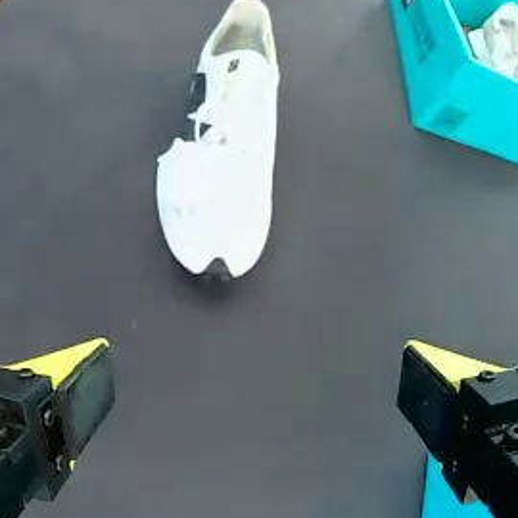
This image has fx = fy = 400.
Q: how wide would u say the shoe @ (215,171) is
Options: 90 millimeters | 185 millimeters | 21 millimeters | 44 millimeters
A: 90 millimeters
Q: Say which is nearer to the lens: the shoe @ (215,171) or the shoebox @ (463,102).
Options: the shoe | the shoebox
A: the shoe
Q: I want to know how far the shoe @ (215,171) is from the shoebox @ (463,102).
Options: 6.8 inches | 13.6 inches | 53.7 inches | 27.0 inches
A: 13.6 inches
